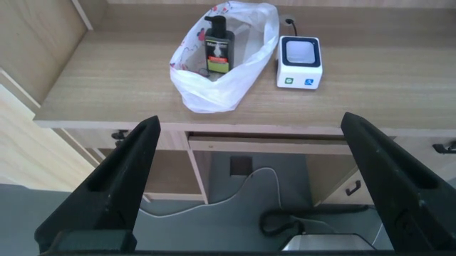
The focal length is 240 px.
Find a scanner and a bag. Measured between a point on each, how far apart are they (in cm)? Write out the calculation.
Scanner: pixel (299, 61), depth: about 49.9 cm
Bag: pixel (214, 92), depth: about 44.1 cm
Difference across the image: about 19.4 cm
Depth difference = 49.9 - 44.1 = 5.8 cm
Straight-line distance = sqrt(difference across the image^2 + depth difference^2) = sqrt(19.4^2 + 5.8^2) = 20.2 cm
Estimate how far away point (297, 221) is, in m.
1.012
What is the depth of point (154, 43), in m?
0.625
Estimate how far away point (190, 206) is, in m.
1.069
